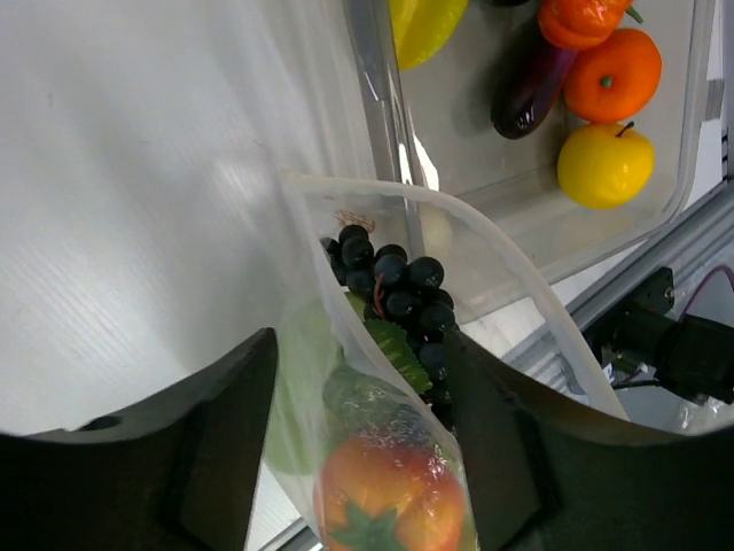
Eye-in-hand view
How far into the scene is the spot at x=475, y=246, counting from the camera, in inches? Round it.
~15 in

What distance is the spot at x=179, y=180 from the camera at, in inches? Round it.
~12 in

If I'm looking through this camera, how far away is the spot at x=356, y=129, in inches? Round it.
~14 in

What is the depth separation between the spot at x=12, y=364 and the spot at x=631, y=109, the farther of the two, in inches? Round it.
~4 in

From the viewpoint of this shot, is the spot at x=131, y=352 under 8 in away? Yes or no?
No

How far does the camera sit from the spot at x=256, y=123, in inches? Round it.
~12 in

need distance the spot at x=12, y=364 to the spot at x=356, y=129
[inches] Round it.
~11 in

